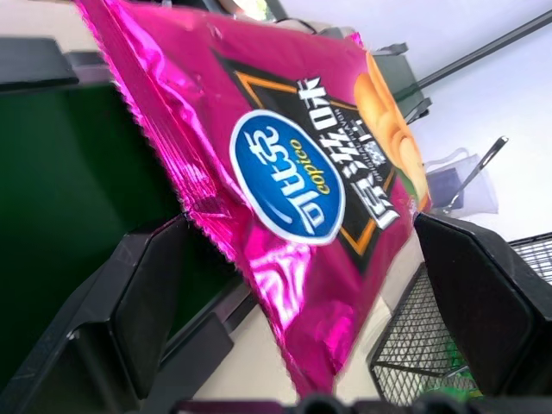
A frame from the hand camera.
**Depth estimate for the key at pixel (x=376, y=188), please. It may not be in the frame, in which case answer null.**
null

**Tell me if the bag at pixel (x=302, y=172) is nearer to the camera than 9 in. (Y/N)
It may not be in the frame, in which case answer null.**
Y

**does the camera sit more than 6.3 in from the spot at (x=308, y=200)
(Y/N)**
N

